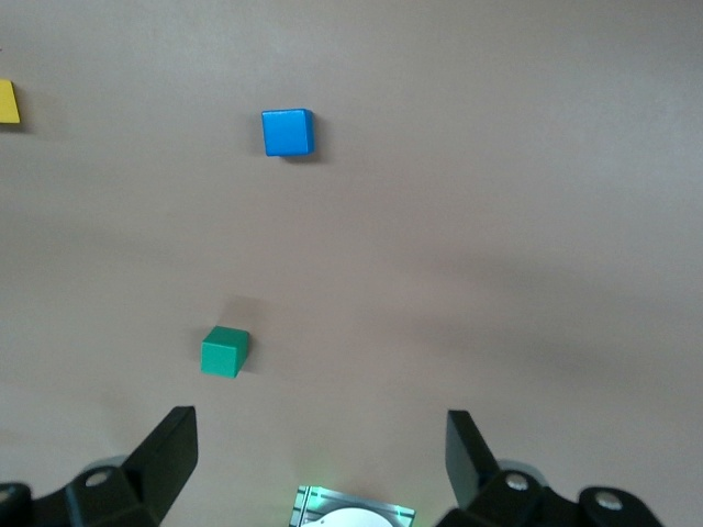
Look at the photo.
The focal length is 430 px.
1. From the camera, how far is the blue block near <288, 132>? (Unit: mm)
477 millimeters
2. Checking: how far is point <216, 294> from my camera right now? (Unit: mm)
597 millimeters
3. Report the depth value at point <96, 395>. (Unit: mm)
662 millimeters
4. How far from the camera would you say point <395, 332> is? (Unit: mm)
597 millimeters
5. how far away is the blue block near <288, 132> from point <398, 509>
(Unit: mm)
613 millimeters
